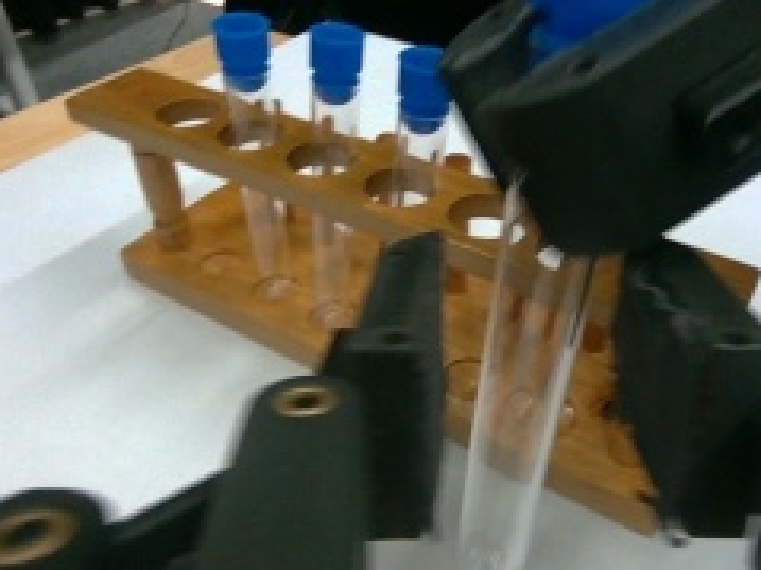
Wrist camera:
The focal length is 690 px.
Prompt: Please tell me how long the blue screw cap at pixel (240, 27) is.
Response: It comes to about 22mm.

